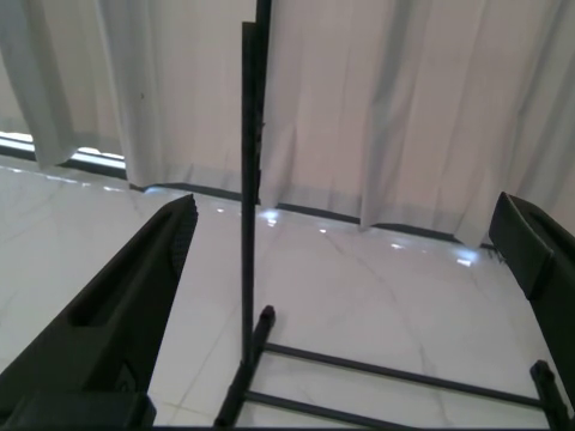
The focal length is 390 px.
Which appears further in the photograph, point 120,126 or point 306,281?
point 120,126

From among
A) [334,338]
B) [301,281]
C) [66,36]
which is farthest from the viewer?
[66,36]

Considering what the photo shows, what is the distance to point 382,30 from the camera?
1186 mm

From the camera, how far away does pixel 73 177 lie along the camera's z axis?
1640 millimetres

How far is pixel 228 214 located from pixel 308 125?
459 millimetres

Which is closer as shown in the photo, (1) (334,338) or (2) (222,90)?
(1) (334,338)

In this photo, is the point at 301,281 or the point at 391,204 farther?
the point at 391,204

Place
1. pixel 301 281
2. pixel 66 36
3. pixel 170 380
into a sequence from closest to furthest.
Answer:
pixel 170 380 → pixel 301 281 → pixel 66 36

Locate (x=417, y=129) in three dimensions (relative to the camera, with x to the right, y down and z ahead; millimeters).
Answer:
(459, -301, 1336)

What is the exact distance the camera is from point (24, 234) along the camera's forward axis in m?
1.32

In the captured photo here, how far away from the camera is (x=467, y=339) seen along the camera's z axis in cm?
104.2

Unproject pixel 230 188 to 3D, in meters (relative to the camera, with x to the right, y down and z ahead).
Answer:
(-0.227, -0.110, 1.610)

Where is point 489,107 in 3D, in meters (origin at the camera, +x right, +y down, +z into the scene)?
(0.663, -0.356, 1.225)

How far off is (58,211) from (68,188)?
0.553ft

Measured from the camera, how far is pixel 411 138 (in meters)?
1.36

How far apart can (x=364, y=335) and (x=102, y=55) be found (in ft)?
4.22

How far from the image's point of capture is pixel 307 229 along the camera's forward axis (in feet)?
4.87

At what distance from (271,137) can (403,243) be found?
0.64 m

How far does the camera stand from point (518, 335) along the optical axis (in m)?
1.06

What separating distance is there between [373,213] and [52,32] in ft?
4.29

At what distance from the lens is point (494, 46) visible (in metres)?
1.13

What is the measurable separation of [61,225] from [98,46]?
635 mm

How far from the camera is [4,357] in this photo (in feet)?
3.01
